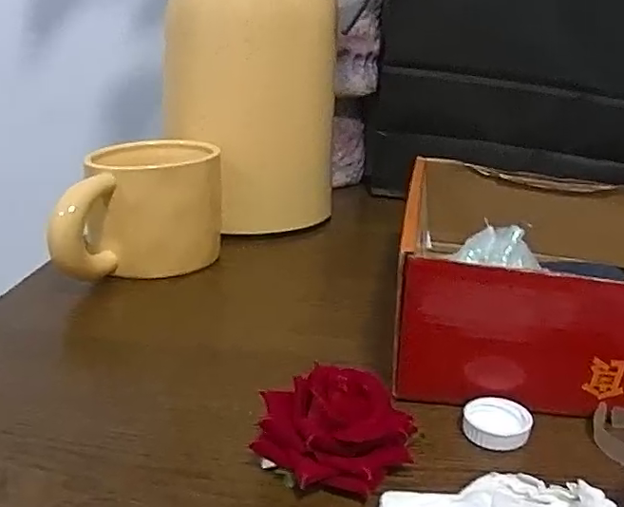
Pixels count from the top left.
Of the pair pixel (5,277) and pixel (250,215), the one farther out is pixel (5,277).
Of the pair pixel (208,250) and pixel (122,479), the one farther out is pixel (208,250).
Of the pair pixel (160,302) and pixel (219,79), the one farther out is pixel (219,79).
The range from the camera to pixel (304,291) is 45 cm.
